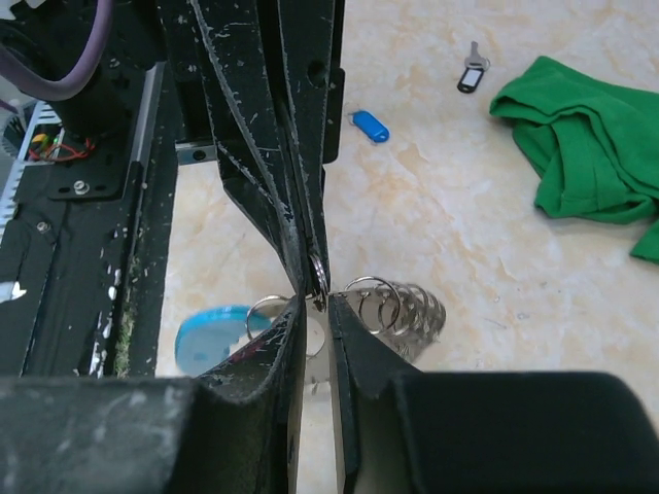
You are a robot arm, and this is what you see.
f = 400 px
viewer distance to the spot at pixel (x=645, y=147) ... 0.366 meters
the spot at pixel (x=411, y=247) depth (from camera) ... 0.375 meters
the spot at pixel (x=545, y=284) z-depth ... 0.358 meters
the spot at pixel (x=554, y=317) depth (from camera) ... 0.344 meters
line length the spot at pixel (x=645, y=147) to the spot at pixel (x=296, y=251) ... 0.386 meters
depth to the spot at pixel (x=248, y=103) ... 0.139 meters
estimated depth of the spot at pixel (x=296, y=251) ... 0.145 meters
